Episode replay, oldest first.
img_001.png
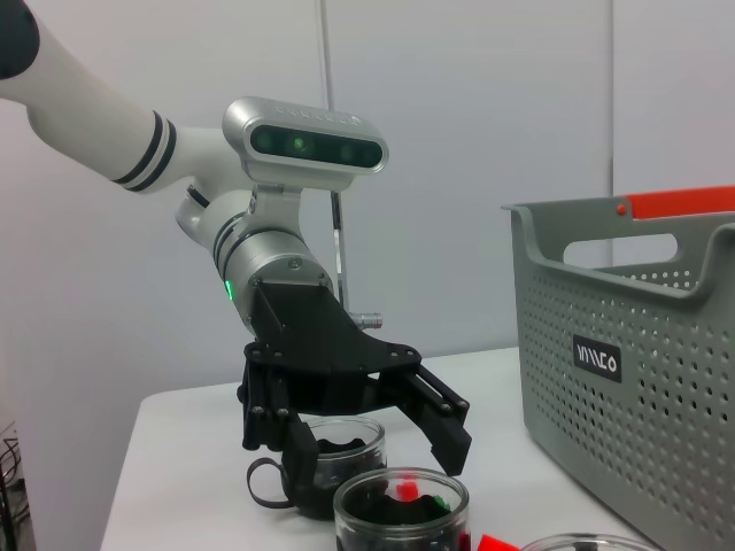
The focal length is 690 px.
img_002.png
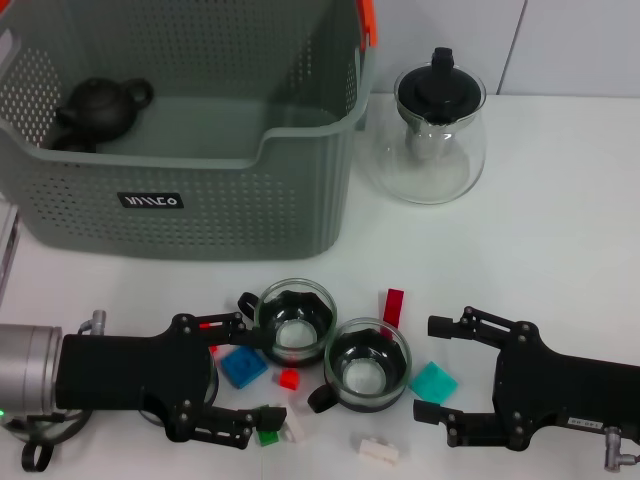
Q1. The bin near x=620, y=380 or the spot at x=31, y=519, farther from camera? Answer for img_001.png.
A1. The spot at x=31, y=519.

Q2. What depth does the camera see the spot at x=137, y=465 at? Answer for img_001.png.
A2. Approximately 59.5 centimetres.

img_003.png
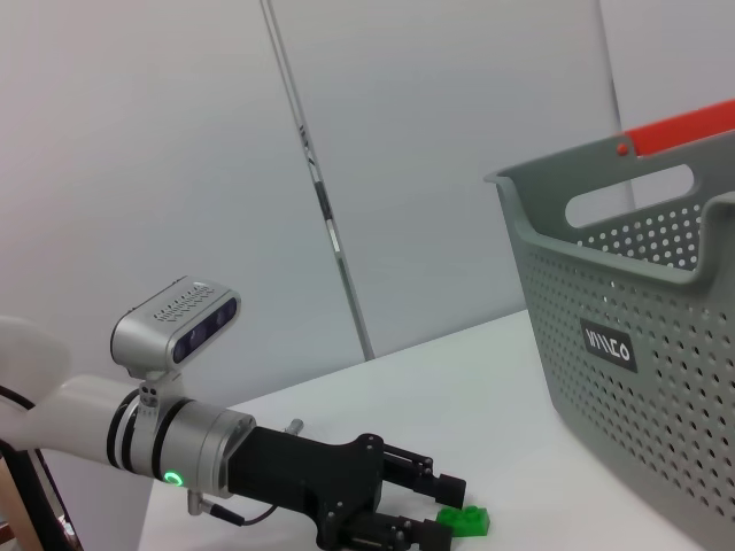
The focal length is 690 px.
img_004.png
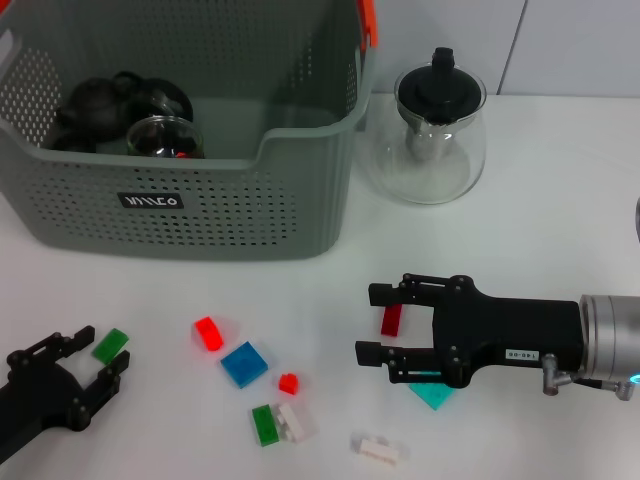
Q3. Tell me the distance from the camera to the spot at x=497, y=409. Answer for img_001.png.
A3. Approximately 66.7 centimetres.

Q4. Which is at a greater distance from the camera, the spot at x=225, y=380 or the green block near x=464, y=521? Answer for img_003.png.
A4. The spot at x=225, y=380.

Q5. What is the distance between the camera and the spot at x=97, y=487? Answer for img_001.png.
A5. Approximately 83.5 centimetres.

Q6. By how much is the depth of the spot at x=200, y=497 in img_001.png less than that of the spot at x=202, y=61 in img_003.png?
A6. 19.3 centimetres.

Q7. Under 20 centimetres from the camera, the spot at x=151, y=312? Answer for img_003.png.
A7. No.

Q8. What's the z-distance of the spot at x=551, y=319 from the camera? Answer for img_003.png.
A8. Approximately 46.7 centimetres.

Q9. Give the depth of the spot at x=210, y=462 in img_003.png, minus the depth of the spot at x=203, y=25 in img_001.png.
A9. -33.9 centimetres.

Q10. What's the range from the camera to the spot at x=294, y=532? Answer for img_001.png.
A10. Approximately 46.5 centimetres.

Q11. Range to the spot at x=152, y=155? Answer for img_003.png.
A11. Approximately 73.5 centimetres.

